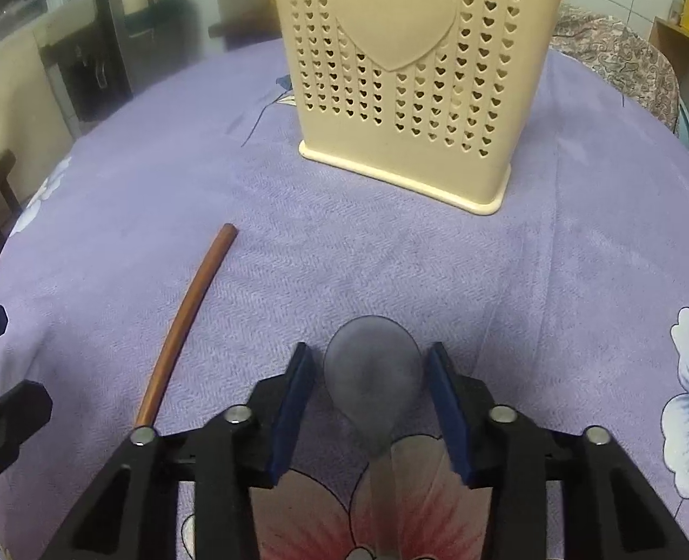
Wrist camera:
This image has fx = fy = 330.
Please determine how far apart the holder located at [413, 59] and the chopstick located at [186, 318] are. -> About 15.3 cm, straight-line.
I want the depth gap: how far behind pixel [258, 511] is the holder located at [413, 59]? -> The holder located at [413, 59] sits 2.2 cm further back.
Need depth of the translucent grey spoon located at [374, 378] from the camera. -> Estimated at 12.0 cm.
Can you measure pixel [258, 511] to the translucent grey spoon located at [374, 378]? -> Roughly 6.8 cm in a straight line.
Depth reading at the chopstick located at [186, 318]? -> Roughly 14.0 cm from the viewpoint.
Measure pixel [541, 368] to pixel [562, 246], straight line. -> Estimated: 7.4 cm.
